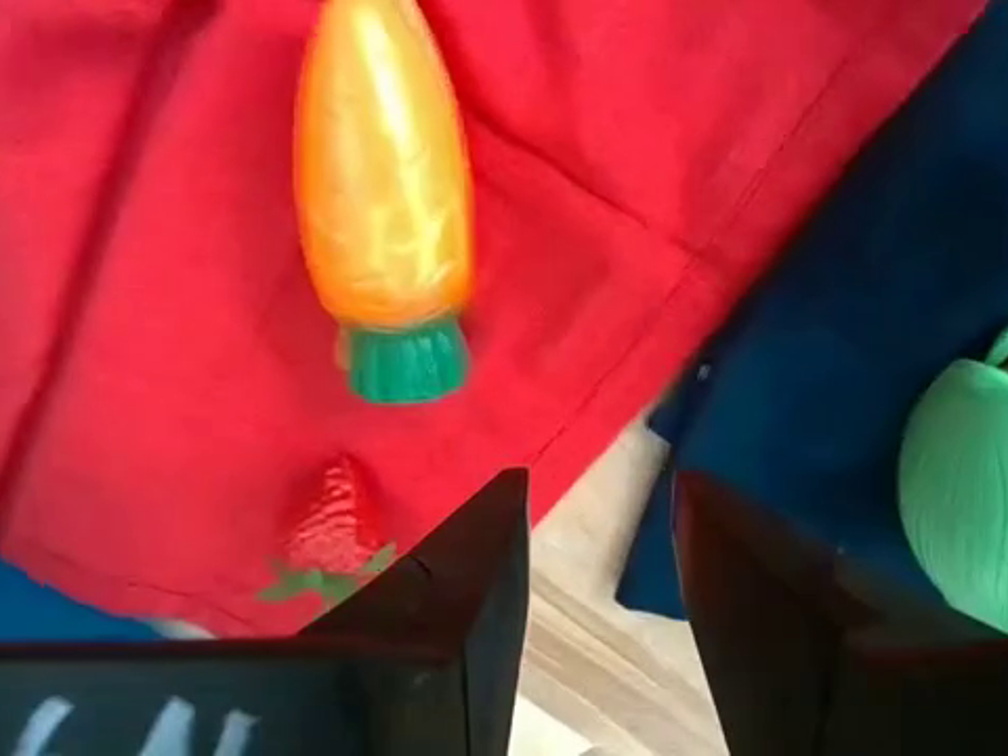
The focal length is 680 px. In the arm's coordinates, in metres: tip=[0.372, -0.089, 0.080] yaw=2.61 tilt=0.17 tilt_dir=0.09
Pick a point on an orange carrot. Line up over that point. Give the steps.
Orange carrot: pixel (387, 177)
Spot straight below the gripper: (625, 316)
Error right in the image ~ -0.051 m
Error up in the image ~ 0.040 m
Image right, in the arm's axes = (cos(yaw), sin(yaw)) = (cos(2.61), sin(2.61)) = (-0.862, 0.507)
Image up, in the arm's axes = (-sin(yaw), cos(yaw)) = (-0.507, -0.862)
Move = error right * image right + error up * image up = -0.051 * (-0.862, 0.507) + 0.040 * (-0.507, -0.862) = (0.024, -0.060) m
New position = tip + move = (0.372, -0.089) + (0.024, -0.060) = (0.396, -0.149) m
Distance to move = sqrt(0.024**2 + (-0.060)**2) = 0.065 m
Already lined up (within 0.02 m)? 0.065 >= 0.02, so no
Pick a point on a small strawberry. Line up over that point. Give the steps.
Small strawberry: pixel (337, 528)
Spot straight below the gripper: (625, 316)
Error right in the image ~ -0.082 m
Error up in the image ~ -0.067 m
Image right, in the arm's axes = (cos(yaw), sin(yaw)) = (cos(2.61), sin(2.61)) = (-0.862, 0.507)
Image up, in the arm's axes = (-sin(yaw), cos(yaw)) = (-0.507, -0.862)
Move = error right * image right + error up * image up = -0.082 * (-0.862, 0.507) + (-0.067) * (-0.507, -0.862) = (0.105, 0.016) m
New position = tip + move = (0.372, -0.089) + (0.105, 0.016) = (0.477, -0.073) m
Distance to move = sqrt(0.105**2 + 0.016**2) = 0.106 m
Already lined up (within 0.02 m)? 0.106 >= 0.02, so no
